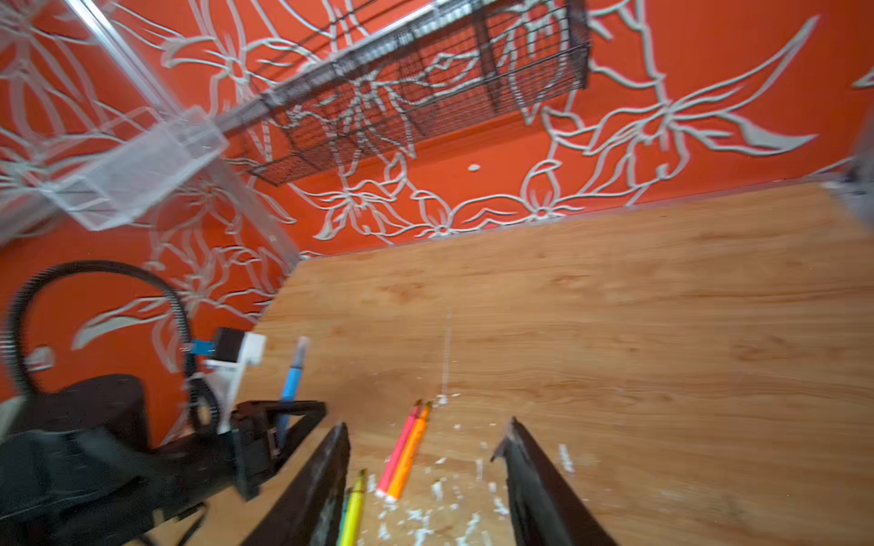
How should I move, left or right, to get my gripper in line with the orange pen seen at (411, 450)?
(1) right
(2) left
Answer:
2
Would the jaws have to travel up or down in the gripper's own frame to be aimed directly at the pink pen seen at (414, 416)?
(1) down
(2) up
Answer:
1
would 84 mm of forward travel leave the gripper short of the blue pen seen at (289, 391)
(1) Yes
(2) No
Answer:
1
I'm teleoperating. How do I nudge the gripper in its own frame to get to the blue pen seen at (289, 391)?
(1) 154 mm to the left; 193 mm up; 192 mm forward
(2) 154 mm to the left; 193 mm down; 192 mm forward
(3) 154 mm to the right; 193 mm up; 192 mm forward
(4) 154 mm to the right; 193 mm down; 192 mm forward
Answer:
2
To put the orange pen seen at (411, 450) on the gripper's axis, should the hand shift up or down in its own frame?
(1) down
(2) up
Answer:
1
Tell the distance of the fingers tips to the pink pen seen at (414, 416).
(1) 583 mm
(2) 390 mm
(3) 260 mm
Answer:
2
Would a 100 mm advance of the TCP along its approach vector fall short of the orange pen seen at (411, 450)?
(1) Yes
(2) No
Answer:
1
